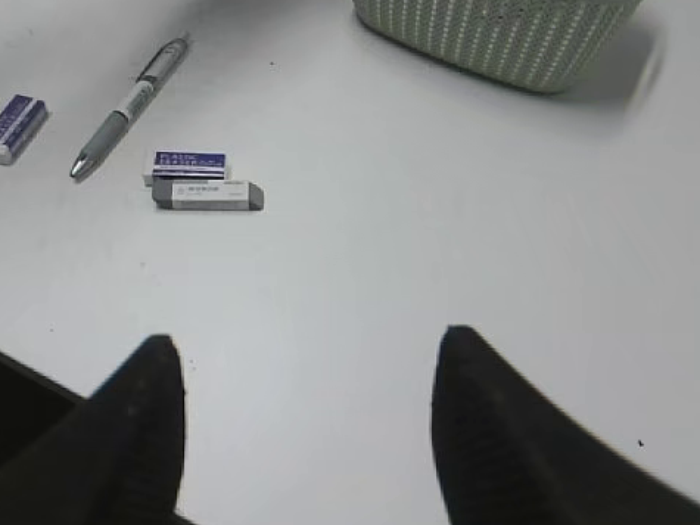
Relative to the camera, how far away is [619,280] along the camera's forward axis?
16.63 inches

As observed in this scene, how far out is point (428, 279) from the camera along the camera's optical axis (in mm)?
410

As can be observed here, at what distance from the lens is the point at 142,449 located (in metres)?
0.093

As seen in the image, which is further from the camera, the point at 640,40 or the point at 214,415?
the point at 640,40

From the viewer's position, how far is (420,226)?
1.416 feet

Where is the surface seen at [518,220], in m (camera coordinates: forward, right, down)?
(0.441, 0.101, -0.026)

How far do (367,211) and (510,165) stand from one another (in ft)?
0.338

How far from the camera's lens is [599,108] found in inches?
19.95

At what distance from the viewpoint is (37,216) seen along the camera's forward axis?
16.10 inches

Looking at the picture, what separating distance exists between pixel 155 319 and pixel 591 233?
0.850 ft

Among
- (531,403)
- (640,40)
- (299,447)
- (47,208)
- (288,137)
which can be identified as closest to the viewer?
(531,403)

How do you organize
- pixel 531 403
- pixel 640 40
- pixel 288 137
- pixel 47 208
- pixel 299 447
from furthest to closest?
pixel 640 40
pixel 288 137
pixel 47 208
pixel 299 447
pixel 531 403

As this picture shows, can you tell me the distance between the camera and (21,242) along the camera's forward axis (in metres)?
0.398

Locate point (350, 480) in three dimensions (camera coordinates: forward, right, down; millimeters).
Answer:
(341, 0, 101)

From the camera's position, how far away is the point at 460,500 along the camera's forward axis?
0.355ft

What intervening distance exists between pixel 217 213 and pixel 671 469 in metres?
0.272

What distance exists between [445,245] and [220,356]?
0.146m

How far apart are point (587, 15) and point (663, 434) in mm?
244

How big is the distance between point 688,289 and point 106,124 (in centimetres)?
35.8

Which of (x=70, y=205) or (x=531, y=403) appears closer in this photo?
(x=531, y=403)

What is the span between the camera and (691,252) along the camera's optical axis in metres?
0.440

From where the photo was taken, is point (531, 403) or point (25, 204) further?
point (25, 204)

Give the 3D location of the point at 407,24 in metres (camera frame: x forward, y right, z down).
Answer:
(0.499, 0.040, -0.165)
